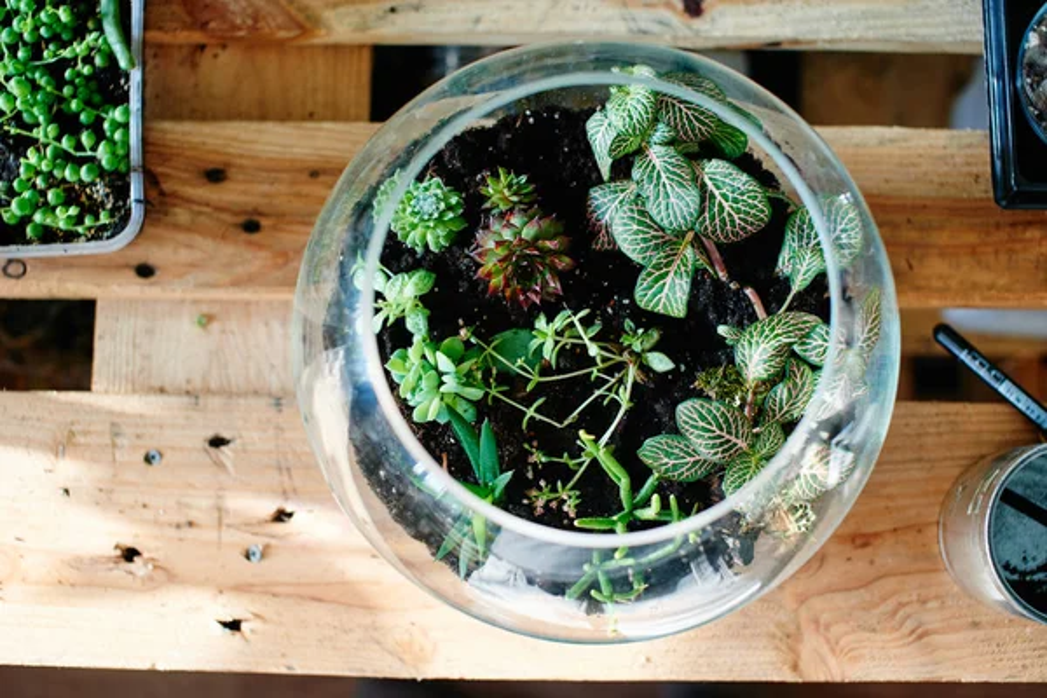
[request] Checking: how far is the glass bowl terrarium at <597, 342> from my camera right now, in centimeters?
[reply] About 65.2 cm
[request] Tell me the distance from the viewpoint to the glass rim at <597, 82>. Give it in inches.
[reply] About 24.7 in
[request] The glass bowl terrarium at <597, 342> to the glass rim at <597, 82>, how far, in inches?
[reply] About 4.3 in
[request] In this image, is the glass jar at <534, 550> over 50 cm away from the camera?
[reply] Yes
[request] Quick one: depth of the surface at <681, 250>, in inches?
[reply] About 25.1 in
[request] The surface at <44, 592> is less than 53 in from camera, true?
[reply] Yes
